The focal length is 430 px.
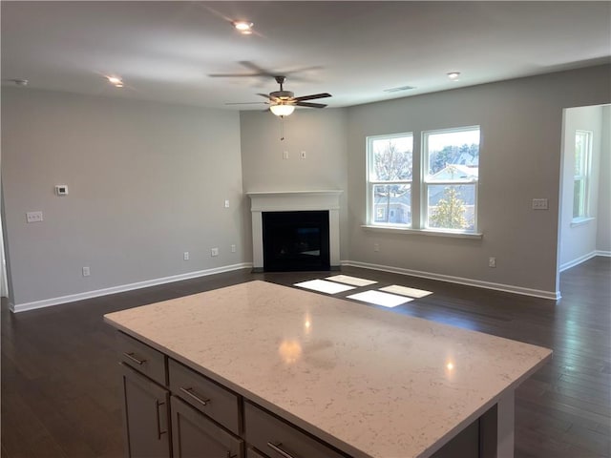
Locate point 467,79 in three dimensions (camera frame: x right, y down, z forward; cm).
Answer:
(195, -180, 519)

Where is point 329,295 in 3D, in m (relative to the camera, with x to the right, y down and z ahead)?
(0.30, 0.82, 5.32)

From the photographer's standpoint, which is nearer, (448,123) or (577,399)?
(577,399)

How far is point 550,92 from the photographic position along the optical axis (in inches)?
195

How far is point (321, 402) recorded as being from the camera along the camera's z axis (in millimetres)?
1163

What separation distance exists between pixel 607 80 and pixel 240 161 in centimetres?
503

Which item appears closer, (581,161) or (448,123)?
(448,123)

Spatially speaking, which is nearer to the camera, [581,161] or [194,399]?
[194,399]

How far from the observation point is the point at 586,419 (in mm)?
2637

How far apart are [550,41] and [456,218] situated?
2.76 meters

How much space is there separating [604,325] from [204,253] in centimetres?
529

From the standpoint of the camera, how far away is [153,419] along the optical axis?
5.86ft

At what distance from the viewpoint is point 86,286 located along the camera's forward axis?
5.65 m

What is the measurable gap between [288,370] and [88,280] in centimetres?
515

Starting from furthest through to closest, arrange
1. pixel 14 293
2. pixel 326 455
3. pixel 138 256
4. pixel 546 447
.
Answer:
pixel 138 256 → pixel 14 293 → pixel 546 447 → pixel 326 455

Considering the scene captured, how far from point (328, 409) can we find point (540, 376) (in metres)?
2.73

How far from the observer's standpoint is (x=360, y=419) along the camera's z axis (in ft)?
3.54

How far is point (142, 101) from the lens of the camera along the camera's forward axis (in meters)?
6.01

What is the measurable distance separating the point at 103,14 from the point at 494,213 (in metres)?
4.83

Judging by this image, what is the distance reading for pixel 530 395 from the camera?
115 inches

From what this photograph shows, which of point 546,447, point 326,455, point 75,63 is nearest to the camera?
point 326,455

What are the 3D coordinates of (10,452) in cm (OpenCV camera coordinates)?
(-166, 126, 243)

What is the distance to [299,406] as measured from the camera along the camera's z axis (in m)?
1.14
